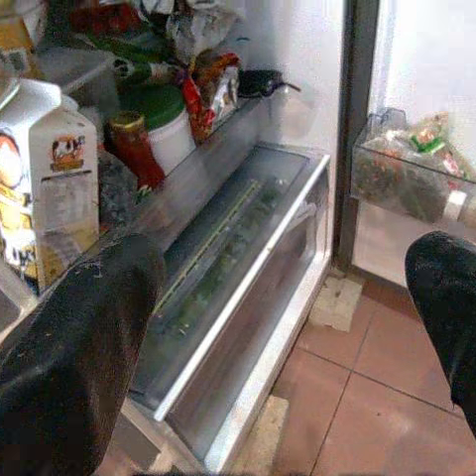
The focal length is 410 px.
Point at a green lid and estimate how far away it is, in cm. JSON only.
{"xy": [160, 103], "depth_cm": 50.6}
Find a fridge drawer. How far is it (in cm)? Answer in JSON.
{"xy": [216, 260], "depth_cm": 57.7}
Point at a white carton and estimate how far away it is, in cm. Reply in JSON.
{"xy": [43, 143], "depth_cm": 34.6}
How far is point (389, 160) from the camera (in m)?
0.513
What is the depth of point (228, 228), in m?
0.619
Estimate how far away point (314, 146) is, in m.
0.706
